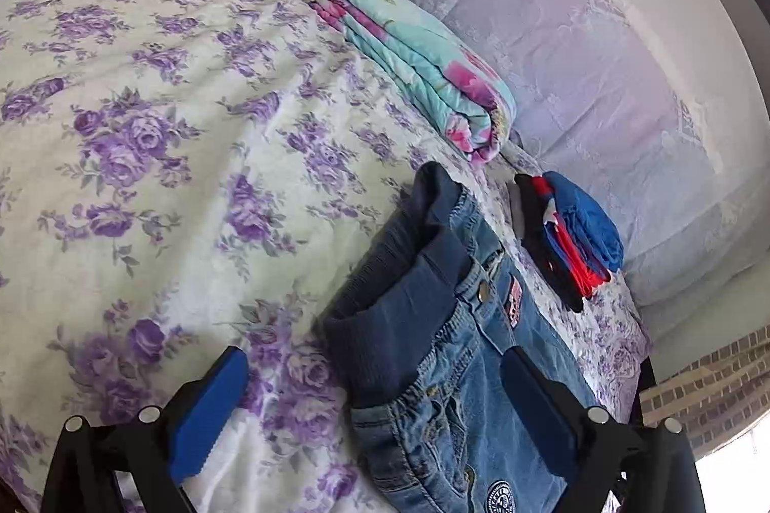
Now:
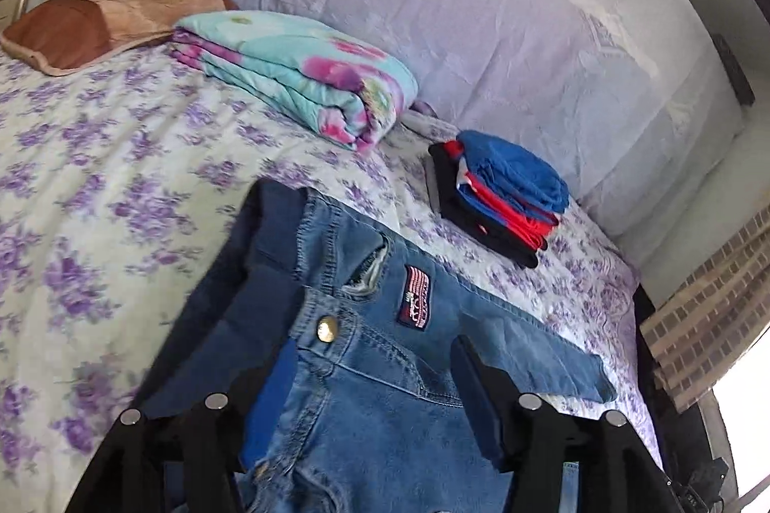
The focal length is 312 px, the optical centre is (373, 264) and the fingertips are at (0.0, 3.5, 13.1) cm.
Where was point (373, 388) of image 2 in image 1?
[493, 356]
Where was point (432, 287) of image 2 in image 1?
[523, 298]
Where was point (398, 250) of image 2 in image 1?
[506, 260]
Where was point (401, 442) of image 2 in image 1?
[496, 413]
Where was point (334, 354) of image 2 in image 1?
[480, 314]
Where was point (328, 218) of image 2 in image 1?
[471, 212]
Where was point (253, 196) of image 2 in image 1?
[425, 174]
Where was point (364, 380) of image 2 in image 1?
[489, 346]
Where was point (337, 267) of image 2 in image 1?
[475, 252]
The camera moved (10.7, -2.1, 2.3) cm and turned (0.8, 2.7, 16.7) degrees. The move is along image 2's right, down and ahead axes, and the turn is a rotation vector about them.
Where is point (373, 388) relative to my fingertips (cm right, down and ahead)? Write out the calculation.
Match in image 1: (493, 356)
Lens distortion: too large to triangulate
Estimated depth ≈ 20.0 cm
Right of the camera ≈ 0.0 cm
Down from the camera ≈ 8.4 cm
From the fingertips = (right, down, depth) - fingertips = (0.0, 8.4, 20.0) - (0.0, 3.5, 13.1) = (0.0, 4.9, 6.9) cm
Is that point where the fingertips would close? no
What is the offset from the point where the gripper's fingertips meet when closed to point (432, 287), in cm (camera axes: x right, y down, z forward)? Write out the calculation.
Match in image 1: (523, 298)
Lens distortion: too large to triangulate
Estimated depth ≈ 32.0 cm
Right of the camera = (x - centre x) × depth / focal length = (432 - 373) × 32.0 / 312 = 6.1 cm
Down from the camera = (y - centre y) × depth / focal length = (287 - 264) × 32.0 / 312 = 2.4 cm
From the fingertips = (right, down, depth) - fingertips = (6.1, 2.4, 32.0) - (0.0, 3.5, 13.1) = (6.1, -1.1, 18.9) cm
Is that point where the fingertips would close? no
